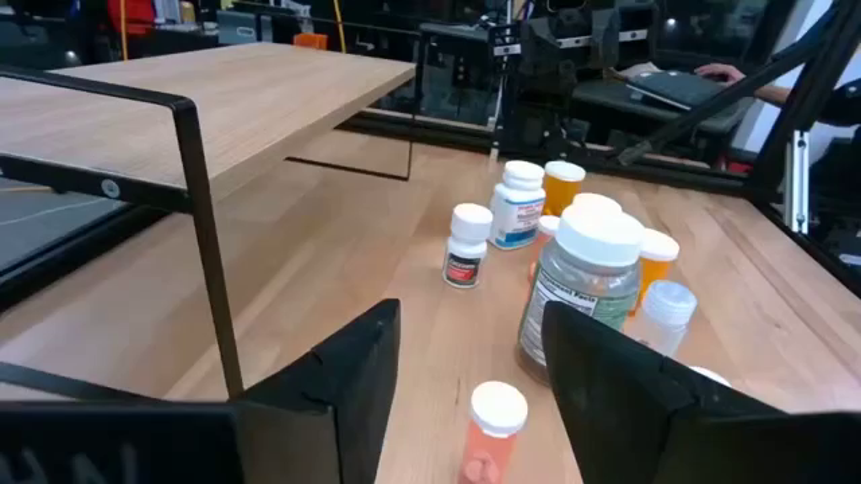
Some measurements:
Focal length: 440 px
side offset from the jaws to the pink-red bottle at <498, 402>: 19 millimetres to the right
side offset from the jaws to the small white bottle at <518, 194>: 71 millimetres to the right
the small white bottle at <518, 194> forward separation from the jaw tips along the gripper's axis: 324 millimetres
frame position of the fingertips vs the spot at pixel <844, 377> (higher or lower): higher
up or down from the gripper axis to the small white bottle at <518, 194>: down
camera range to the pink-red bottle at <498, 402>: 200 millimetres
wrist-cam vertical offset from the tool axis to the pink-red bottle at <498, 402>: 80 millimetres down
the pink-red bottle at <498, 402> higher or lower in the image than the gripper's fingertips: lower
